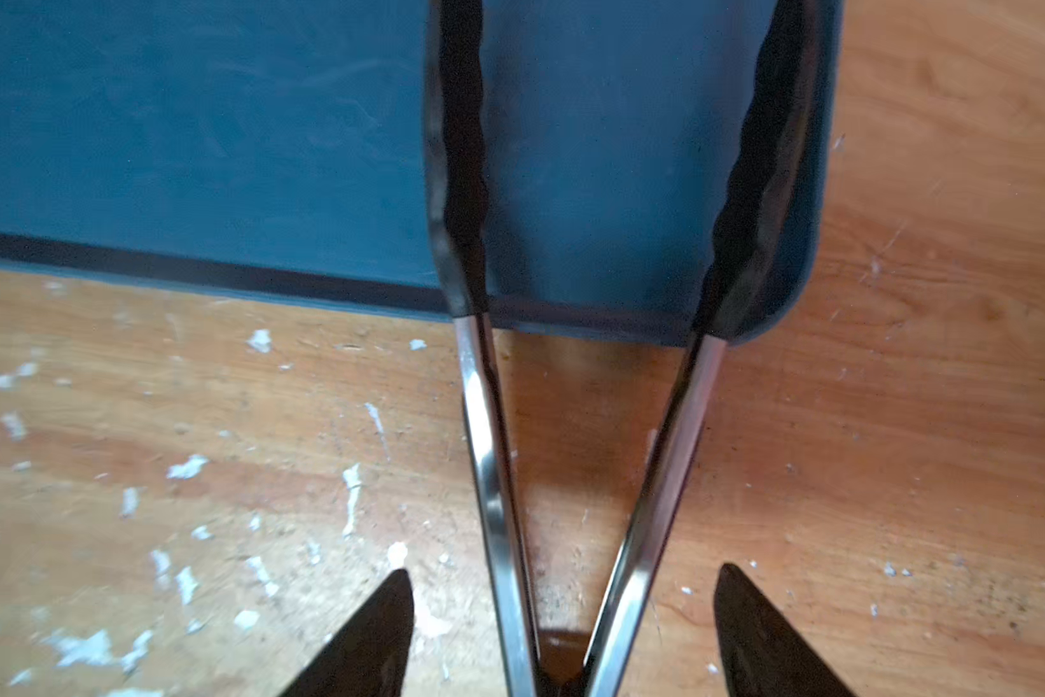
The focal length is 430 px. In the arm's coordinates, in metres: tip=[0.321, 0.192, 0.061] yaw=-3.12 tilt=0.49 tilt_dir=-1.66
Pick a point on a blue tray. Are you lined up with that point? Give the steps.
Blue tray: pixel (196, 144)
Spot straight below the gripper: (561, 508)
Error right in the image ≈ -0.117 m
Error up in the image ≈ 0.110 m
Image right, in the arm's axes = (cos(yaw), sin(yaw)) = (cos(-3.12), sin(-3.12)) = (-1.000, -0.022)
Image up, in the arm's axes = (-sin(yaw), cos(yaw)) = (0.022, -1.000)
Move = error right × image right + error up × image up = -0.117 × (-1.000, -0.022) + 0.110 × (0.022, -1.000) = (0.119, -0.107) m
New position = tip + move = (0.321, 0.192) + (0.119, -0.107) = (0.440, 0.085) m
Distance to move = √(0.119² + (-0.107)²) = 0.160 m
Lined up (within 0.02 m)? 0.160 ≥ 0.02, so no
